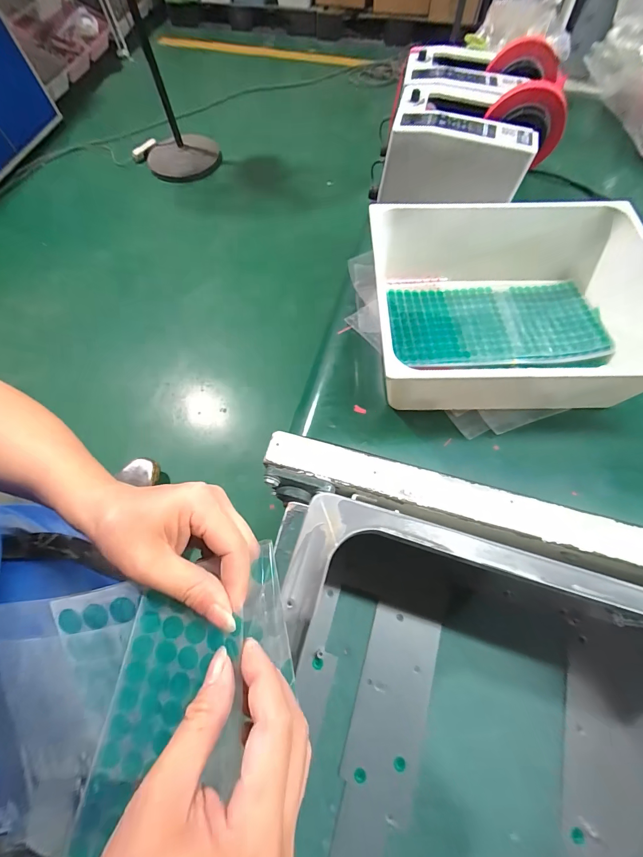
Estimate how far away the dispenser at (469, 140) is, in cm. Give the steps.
Edges: (387, 144), (559, 140)
Real span: about 27.4 cm
Span in pixels = sqrt((559 - 387)^2 + (144 - 140)^2) = 172 px
Focal length: about 350 px
Depth = focal length * real span / span in pixels = 350 * 27.4 / 172 = 55.8 cm
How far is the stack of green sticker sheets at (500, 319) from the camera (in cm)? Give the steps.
Edges: (390, 331), (602, 322)
Real span: about 31.3 cm
Span in pixels = sqrt((602 - 390)^2 + (331 - 322)^2) = 212 px
Depth = focal length * real span / span in pixels = 350 * 31.3 / 212 = 51.7 cm
